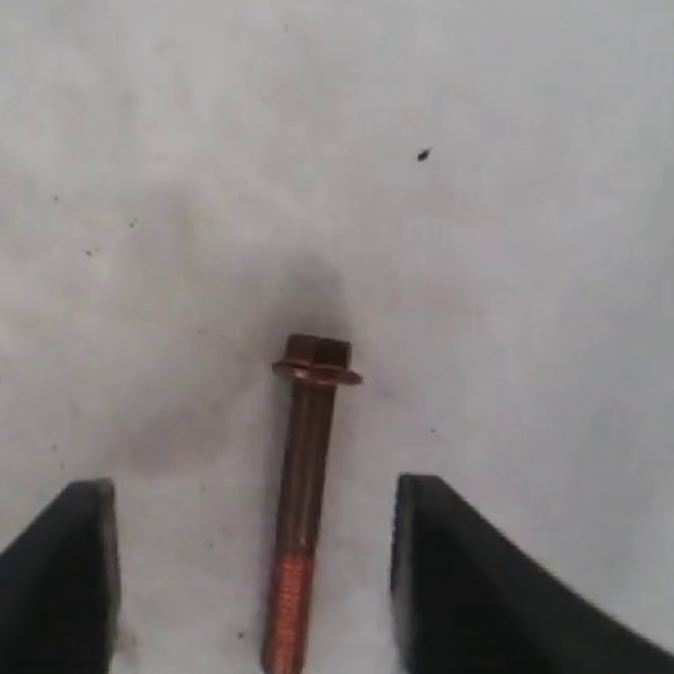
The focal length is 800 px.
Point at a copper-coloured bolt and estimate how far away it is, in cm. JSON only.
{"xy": [303, 510], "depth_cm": 17.8}
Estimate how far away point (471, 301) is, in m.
0.204
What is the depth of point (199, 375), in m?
0.185
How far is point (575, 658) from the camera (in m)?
0.072
